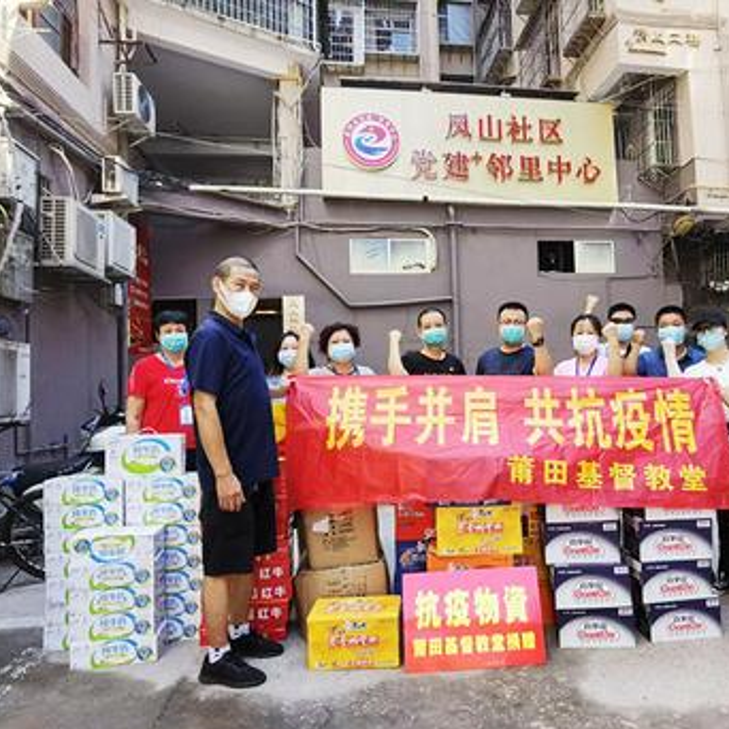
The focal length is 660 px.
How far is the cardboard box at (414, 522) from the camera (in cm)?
353.9
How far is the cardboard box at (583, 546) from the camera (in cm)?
337.1
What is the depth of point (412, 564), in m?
3.541
